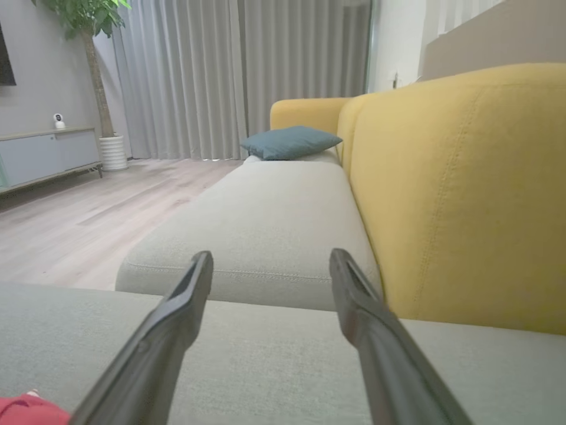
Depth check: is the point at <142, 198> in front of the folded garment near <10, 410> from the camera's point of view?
no
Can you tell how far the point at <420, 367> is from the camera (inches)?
2.4
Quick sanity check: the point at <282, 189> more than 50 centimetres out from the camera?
yes
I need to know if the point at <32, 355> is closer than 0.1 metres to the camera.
no
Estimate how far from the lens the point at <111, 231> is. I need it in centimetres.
159.4
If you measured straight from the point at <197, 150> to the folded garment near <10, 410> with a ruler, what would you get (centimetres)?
388.3
